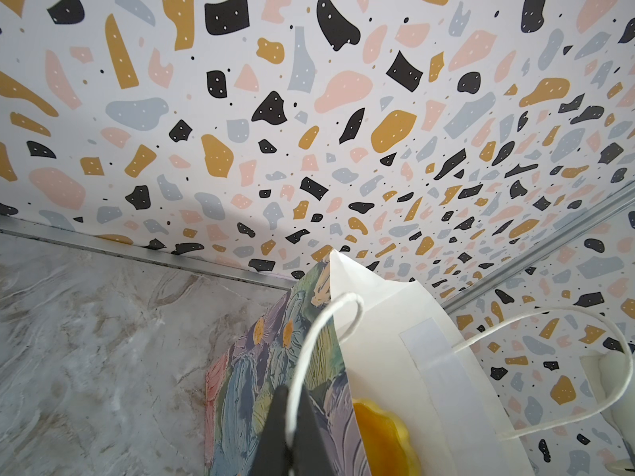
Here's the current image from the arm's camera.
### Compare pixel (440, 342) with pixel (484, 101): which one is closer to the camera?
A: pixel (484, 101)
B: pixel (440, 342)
B

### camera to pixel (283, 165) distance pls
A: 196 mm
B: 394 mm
B

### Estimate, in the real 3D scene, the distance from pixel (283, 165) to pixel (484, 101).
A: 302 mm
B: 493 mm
A

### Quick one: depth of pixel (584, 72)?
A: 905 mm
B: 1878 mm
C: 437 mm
C

